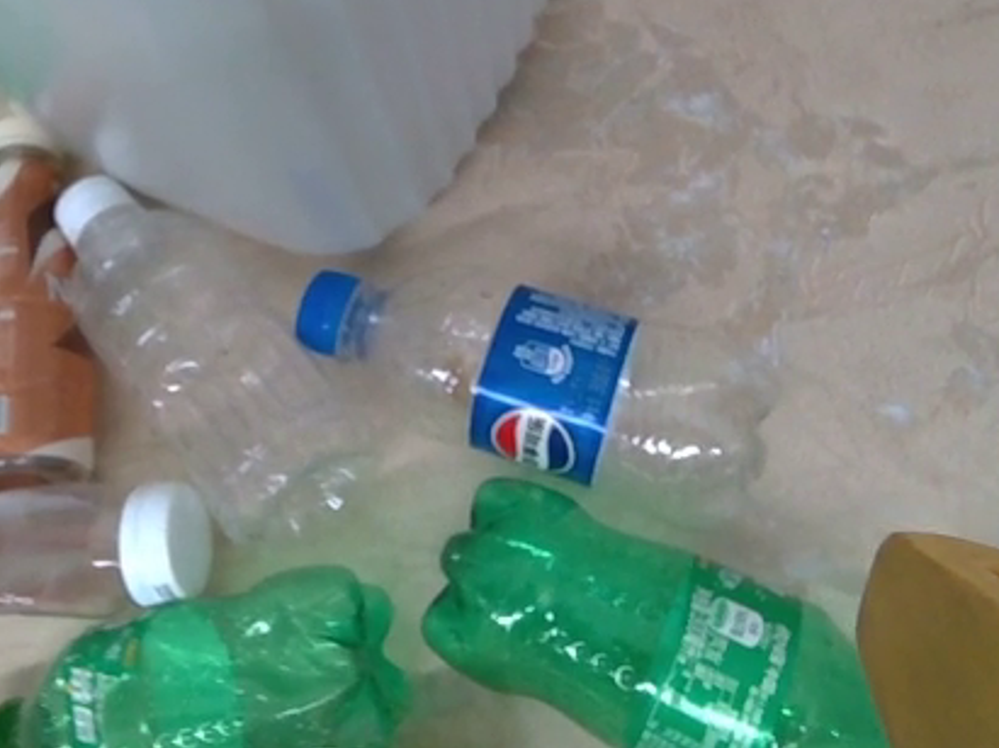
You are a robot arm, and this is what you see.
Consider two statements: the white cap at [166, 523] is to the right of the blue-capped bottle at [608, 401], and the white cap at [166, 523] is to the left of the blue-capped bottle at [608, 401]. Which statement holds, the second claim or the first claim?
The second claim
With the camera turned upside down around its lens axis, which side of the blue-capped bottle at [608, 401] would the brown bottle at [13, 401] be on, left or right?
Right
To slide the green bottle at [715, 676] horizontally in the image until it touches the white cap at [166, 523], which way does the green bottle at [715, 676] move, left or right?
Left
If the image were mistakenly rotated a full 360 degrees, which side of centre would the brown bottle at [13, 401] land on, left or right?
Left
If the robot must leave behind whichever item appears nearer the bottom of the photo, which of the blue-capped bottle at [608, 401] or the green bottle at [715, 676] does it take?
The blue-capped bottle
